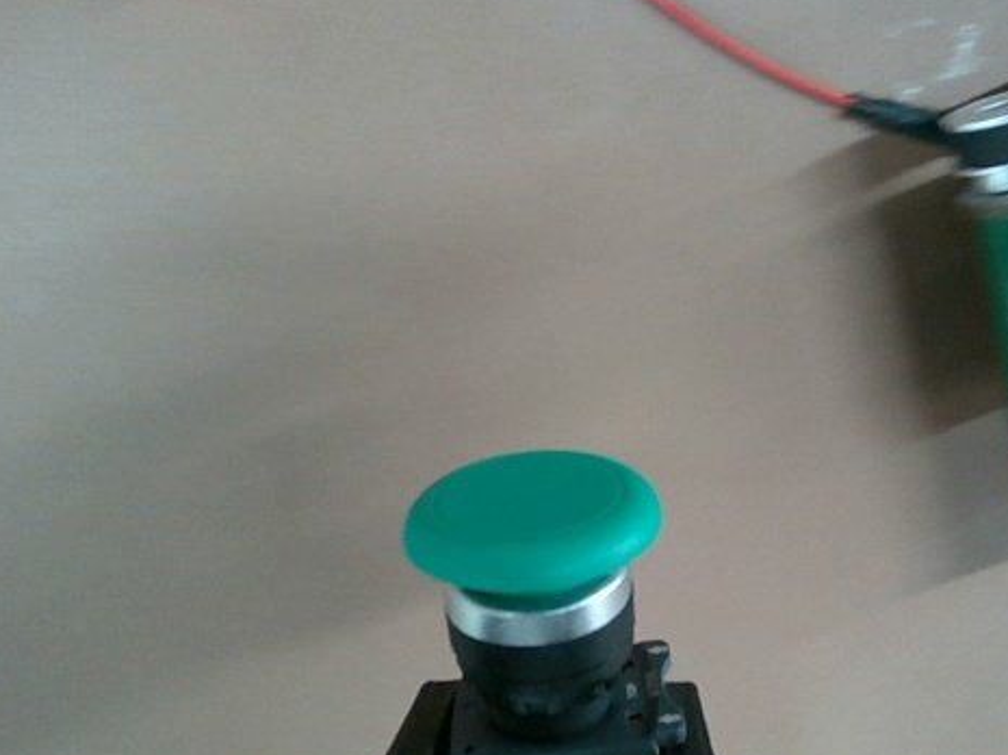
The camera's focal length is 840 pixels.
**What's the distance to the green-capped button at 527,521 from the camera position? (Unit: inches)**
The camera is 4.6 inches from the green-capped button at 527,521.

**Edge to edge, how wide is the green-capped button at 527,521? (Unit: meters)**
Somewhere near 0.036 meters.

